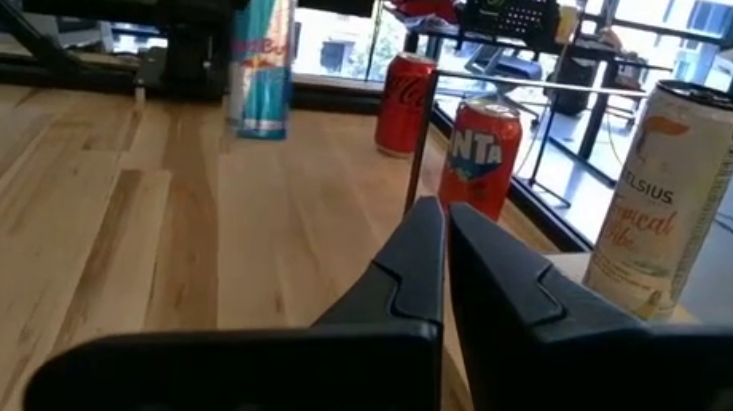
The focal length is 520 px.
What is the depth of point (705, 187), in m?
0.285
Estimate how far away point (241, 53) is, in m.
0.425
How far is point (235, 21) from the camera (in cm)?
42.9
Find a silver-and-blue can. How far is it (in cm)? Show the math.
Position in the image: (263, 24)
Edges: (231, 55), (290, 60)
Apparent size = √((290 - 231)² + (60 - 55)²) = 59 px
Real size ≈ 4.8 cm
Depth = focal length × real size / apparent size = 520 × 4.8 / 59 = 42.3 cm
